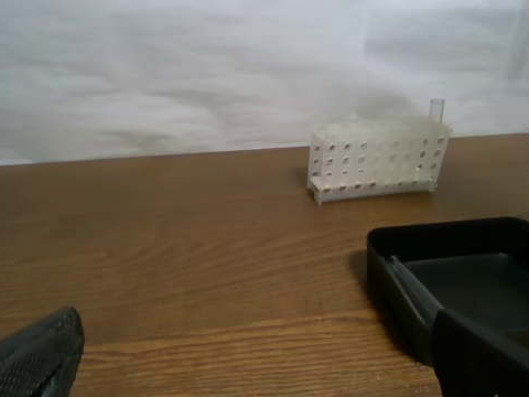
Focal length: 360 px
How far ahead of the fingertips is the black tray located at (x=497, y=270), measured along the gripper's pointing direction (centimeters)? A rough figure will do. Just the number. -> 24
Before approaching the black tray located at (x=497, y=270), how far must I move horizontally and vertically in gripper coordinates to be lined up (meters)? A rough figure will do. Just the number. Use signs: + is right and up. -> (+0.24, -0.15)
